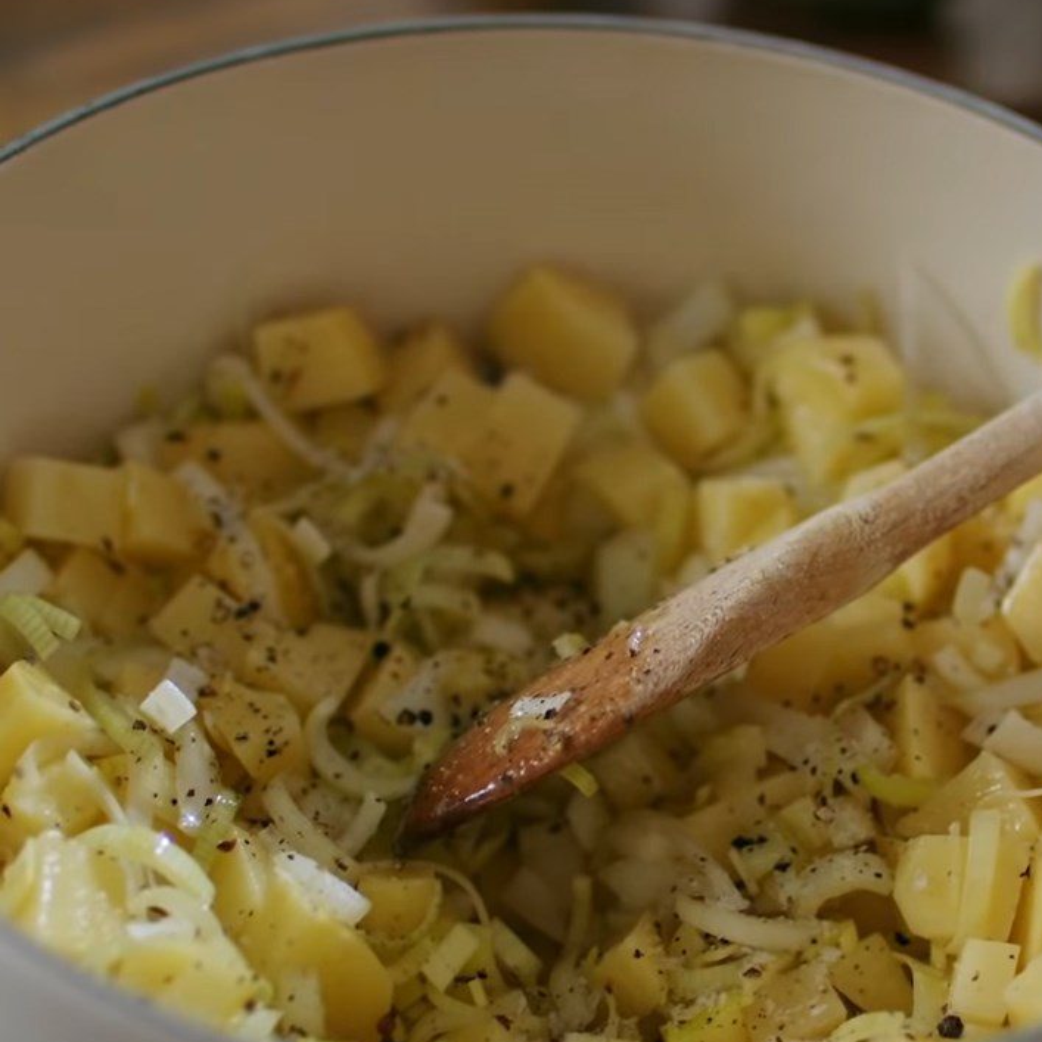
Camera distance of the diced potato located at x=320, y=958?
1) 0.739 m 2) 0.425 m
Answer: 2)
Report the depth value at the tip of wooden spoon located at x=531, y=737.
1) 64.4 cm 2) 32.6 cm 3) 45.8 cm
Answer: 3)
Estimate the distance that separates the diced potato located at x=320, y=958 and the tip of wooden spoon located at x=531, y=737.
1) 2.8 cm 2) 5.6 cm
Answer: 2)
